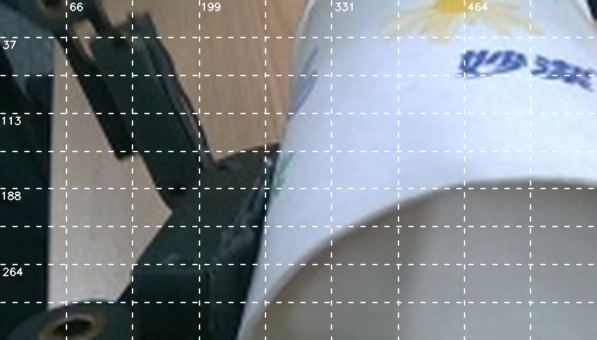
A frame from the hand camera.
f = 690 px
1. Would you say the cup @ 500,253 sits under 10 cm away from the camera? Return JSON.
{"result": true}
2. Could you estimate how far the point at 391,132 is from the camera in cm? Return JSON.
{"result_cm": 6.9}
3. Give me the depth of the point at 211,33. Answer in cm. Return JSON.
{"result_cm": 29.3}
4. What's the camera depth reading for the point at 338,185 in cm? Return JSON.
{"result_cm": 6.8}
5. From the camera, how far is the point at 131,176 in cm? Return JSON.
{"result_cm": 26.7}
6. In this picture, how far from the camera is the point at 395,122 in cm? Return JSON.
{"result_cm": 7.0}
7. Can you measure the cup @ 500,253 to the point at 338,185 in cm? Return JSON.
{"result_cm": 1.9}
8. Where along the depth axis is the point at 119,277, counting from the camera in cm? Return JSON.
{"result_cm": 24.7}
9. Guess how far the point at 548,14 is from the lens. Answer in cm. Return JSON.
{"result_cm": 8.4}
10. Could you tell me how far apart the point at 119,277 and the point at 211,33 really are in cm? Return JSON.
{"result_cm": 10.6}
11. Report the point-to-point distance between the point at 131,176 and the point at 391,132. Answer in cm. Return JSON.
{"result_cm": 20.9}
